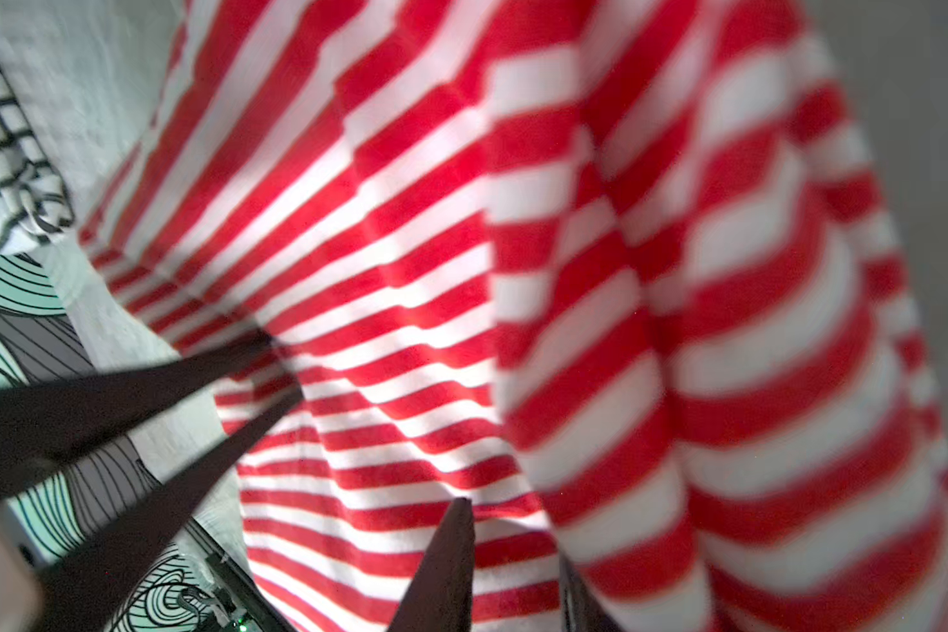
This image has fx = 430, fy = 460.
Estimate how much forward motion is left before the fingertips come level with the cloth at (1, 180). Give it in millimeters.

197 mm

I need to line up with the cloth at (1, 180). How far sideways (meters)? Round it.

Left 0.31 m

